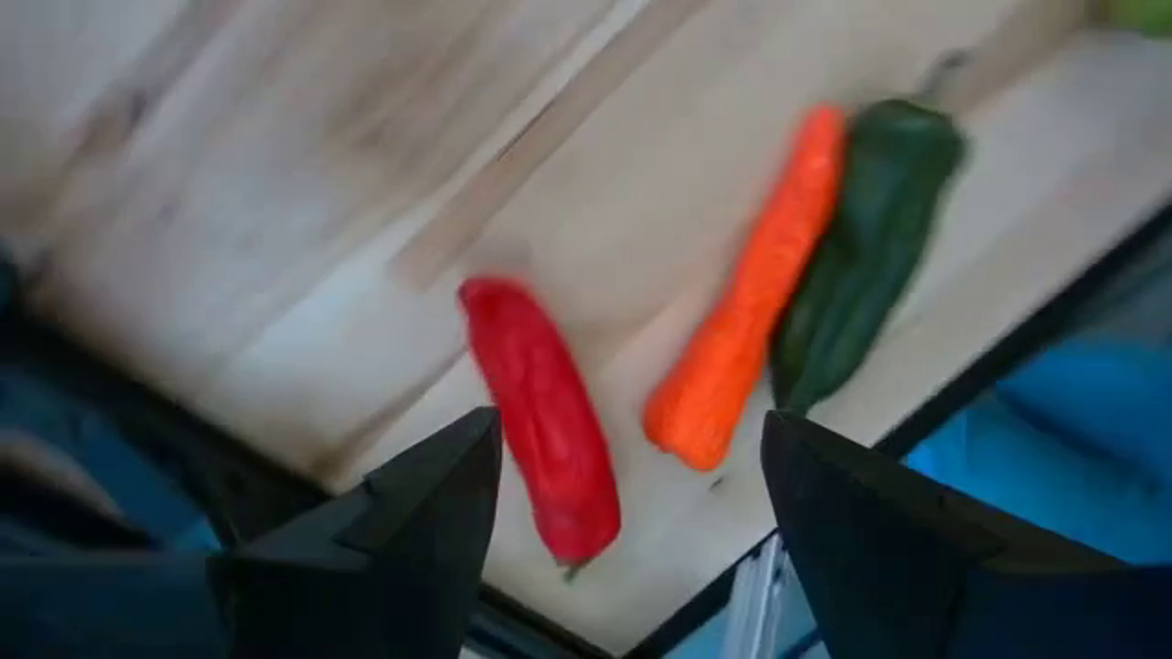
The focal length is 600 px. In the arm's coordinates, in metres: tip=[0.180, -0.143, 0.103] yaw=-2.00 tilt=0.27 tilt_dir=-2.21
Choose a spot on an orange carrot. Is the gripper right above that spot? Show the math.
Orange carrot: pixel (693, 409)
Going straight down, the gripper lands at: (533, 263)
Error right in the image ≈ 0.055 m
Error up in the image ≈ -0.054 m
Image right, in the arm's axes = (cos(yaw), sin(yaw)) = (cos(-2.00), sin(-2.00)) = (-0.416, -0.909)
Image up, in the arm's axes = (-sin(yaw), cos(yaw)) = (0.909, -0.416)
Move = error right × image right + error up × image up = 0.055 × (-0.416, -0.909) + (-0.054) × (0.909, -0.416) = (-0.072, -0.028) m
Goal = tip + move = (0.180, -0.143) + (-0.072, -0.028) = (0.108, -0.171) m
Length of the move = √((-0.072)² + (-0.028)²) = 0.077 m
Lined up (within 0.02 m)? 0.077 ≥ 0.02, so no
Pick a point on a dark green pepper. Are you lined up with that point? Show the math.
Dark green pepper: pixel (905, 140)
Going straight down, the gripper lands at: (533, 263)
Error right in the image ≈ 0.122 m
Error up in the image ≈ 0.043 m
Image right, in the arm's axes = (cos(yaw), sin(yaw)) = (cos(-2.00), sin(-2.00)) = (-0.416, -0.909)
Image up, in the arm's axes = (-sin(yaw), cos(yaw)) = (0.909, -0.416)
Move = error right × image right + error up × image up = 0.122 × (-0.416, -0.909) + 0.043 × (0.909, -0.416) = (-0.012, -0.129) m
Goal = tip + move = (0.180, -0.143) + (-0.012, -0.129) = (0.168, -0.272) m
Length of the move = √((-0.012)² + (-0.129)²) = 0.130 m
Lined up (within 0.02 m)? 0.130 ≥ 0.02, so no
